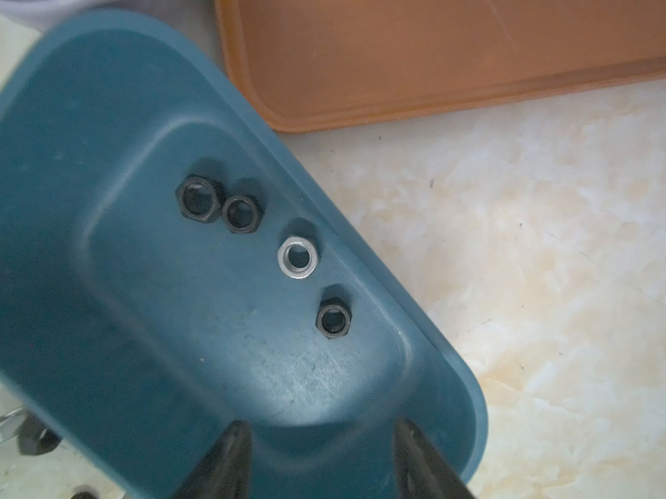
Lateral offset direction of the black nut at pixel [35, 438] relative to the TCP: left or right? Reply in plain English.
For alignment with the black nut at pixel [35, 438], the direction of travel is left.
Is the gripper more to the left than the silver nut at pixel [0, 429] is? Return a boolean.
false
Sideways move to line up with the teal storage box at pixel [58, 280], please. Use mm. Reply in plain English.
Relative to the jaws, the side-to-side position of the teal storage box at pixel [58, 280] is 156 mm left.
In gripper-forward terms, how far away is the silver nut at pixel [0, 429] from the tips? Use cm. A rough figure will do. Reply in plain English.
Measured along the approach axis, the fingertips are short of the silver nut at pixel [0, 429] by 6 cm.
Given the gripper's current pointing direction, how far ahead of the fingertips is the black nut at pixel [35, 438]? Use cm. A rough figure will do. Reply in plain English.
Along the gripper's pointing direction, the black nut at pixel [35, 438] lies ahead of the fingertips by 6 cm.
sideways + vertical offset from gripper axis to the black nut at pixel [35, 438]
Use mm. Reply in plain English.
Aligning the claw with the black nut at pixel [35, 438] in the gripper frame takes 202 mm left and 99 mm down.
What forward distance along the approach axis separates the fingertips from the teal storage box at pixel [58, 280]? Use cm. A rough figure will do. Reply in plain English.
The along-axis distance from the fingertips to the teal storage box at pixel [58, 280] works out to 8 cm.
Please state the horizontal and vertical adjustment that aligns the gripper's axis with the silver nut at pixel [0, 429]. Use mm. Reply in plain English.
The sideways and vertical offset from the gripper's axis to the silver nut at pixel [0, 429] is 229 mm left and 96 mm down.
